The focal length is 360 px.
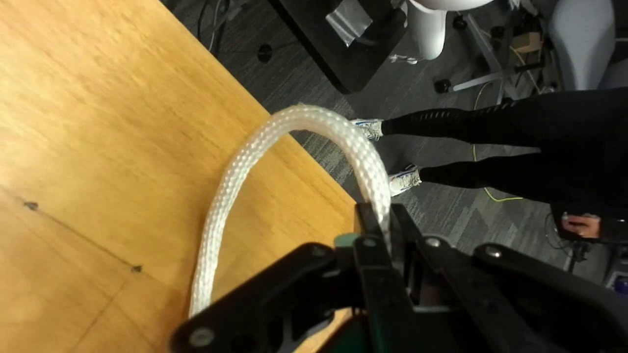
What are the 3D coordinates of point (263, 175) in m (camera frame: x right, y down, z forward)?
(-0.040, -0.002, 0.278)

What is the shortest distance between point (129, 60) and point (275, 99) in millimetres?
1048

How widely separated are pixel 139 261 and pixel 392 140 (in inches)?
58.71

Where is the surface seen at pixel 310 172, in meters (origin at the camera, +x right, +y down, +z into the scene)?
(-0.004, -0.005, 0.303)

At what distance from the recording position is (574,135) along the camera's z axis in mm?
871

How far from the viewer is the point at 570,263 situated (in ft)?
9.304

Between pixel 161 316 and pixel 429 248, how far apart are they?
0.192m

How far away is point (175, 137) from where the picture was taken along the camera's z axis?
0.241 metres

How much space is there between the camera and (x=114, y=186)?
222 millimetres

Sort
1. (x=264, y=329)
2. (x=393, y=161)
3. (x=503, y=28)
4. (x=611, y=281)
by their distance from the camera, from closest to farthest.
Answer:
(x=264, y=329)
(x=393, y=161)
(x=503, y=28)
(x=611, y=281)

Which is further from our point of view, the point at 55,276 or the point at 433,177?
the point at 433,177

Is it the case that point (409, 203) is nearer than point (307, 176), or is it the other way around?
point (307, 176)

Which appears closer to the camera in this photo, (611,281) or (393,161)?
(393,161)

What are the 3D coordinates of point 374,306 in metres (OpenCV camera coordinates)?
(0.014, 0.031, 0.088)

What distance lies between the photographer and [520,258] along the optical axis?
11.7 centimetres

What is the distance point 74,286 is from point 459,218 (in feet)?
6.477

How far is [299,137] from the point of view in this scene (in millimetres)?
1307

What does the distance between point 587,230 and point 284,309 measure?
1.220 meters

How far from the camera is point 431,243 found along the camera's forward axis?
0.128m

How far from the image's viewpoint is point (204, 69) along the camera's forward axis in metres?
0.252

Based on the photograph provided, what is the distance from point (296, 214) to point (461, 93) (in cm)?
185.8

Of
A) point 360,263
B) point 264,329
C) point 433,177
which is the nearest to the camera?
point 264,329

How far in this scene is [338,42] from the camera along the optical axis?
37.8 cm
